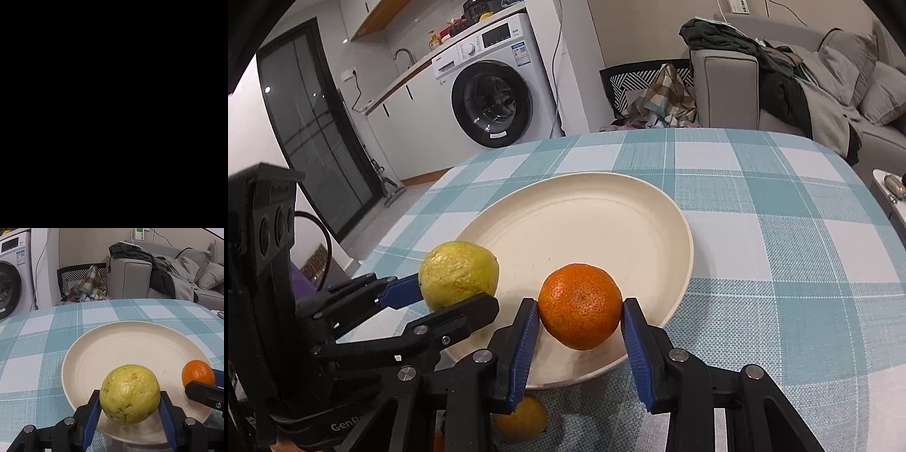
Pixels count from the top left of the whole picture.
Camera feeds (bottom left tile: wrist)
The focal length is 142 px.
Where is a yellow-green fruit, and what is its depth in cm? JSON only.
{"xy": [130, 394], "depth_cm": 9.0}
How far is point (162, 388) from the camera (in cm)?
17.2
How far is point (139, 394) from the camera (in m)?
0.091
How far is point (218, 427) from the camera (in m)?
0.134
